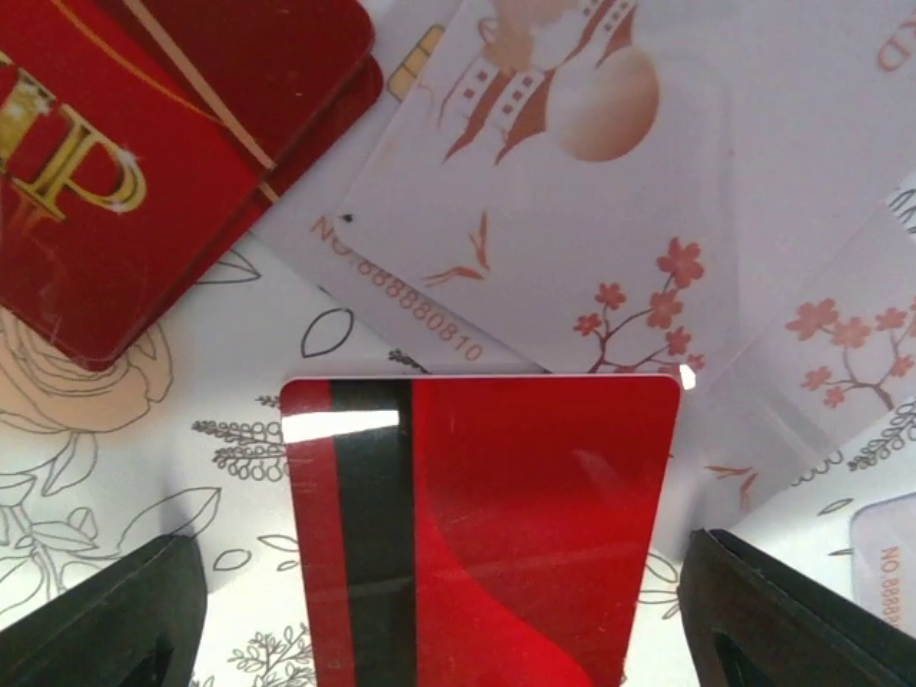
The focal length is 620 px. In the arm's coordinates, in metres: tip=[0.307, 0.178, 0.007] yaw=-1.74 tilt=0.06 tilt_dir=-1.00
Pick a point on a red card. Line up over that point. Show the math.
Red card: at (477, 483)
Spot straight below the gripper: (448, 564)
Offset right in the image ≈ 0.005 m
Offset up in the image ≈ 0.015 m
Image right, in the arm's axes = (cos(yaw), sin(yaw)) = (cos(-1.74), sin(-1.74)) = (-0.168, -0.986)
Image up, in the arm's axes = (-sin(yaw), cos(yaw)) = (0.986, -0.168)
Move = offset right × image right + offset up × image up = 0.005 × (-0.168, -0.986) + 0.015 × (0.986, -0.168) = (0.014, -0.007) m
New position = tip + move = (0.307, 0.178) + (0.014, -0.007) = (0.321, 0.171) m
Length of the move = √(0.014² + (-0.007)²) = 0.016 m
Lined up to begin with (within 0.02 m)? 0.016 < 0.02, so yes
